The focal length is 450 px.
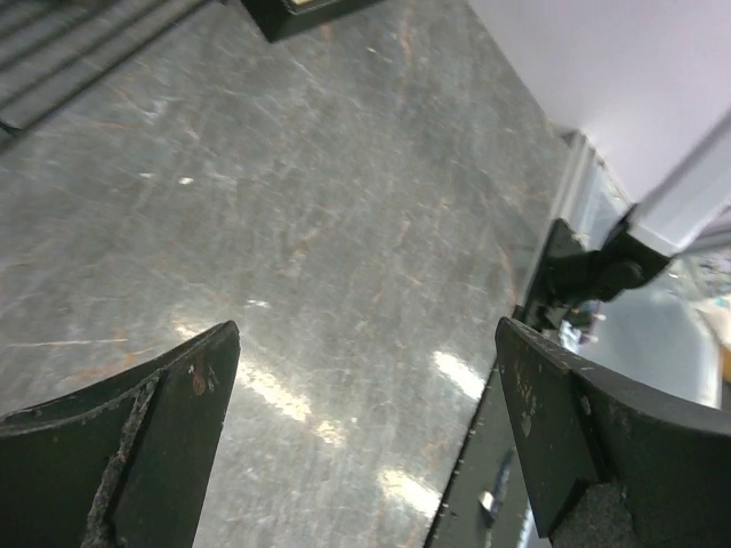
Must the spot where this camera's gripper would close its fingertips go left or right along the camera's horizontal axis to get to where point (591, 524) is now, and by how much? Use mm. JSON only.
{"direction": "right", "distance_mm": 44}

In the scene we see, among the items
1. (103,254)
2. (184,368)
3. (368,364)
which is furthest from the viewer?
(368,364)

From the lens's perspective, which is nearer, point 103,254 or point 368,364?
point 103,254

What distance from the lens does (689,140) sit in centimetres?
68.9

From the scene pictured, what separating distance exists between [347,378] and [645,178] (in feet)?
2.207

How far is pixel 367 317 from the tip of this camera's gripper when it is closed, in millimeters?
262

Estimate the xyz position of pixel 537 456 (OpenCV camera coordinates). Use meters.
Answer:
(0.042, 0.046, 0.113)

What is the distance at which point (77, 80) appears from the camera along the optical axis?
0.301 m

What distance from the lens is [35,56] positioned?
28.9 cm

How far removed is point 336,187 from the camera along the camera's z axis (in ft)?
1.375

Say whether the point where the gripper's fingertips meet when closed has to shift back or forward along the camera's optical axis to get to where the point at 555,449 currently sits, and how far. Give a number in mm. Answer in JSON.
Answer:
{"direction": "back", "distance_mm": 47}

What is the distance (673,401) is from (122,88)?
371 millimetres

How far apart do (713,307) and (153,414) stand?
1.086m

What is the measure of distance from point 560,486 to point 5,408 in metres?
0.291

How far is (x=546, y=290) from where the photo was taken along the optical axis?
22.69 inches

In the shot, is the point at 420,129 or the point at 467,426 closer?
the point at 467,426

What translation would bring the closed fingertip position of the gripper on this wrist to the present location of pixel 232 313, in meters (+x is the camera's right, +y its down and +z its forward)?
(-0.103, 0.010, 0.187)

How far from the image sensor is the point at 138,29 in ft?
1.092

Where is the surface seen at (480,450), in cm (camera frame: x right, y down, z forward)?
(11.1, 18.1, 46.1)

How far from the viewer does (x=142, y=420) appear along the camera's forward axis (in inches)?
3.45

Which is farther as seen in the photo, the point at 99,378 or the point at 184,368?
the point at 99,378

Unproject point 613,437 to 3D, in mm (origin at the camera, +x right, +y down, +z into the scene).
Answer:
(42, 28, 77)

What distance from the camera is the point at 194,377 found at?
0.371 feet

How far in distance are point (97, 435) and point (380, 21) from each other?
0.535 m

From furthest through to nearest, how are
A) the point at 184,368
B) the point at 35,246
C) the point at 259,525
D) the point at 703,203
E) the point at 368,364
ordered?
1. the point at 703,203
2. the point at 368,364
3. the point at 259,525
4. the point at 35,246
5. the point at 184,368

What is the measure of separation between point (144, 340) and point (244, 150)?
0.559ft

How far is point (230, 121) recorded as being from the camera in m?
0.367
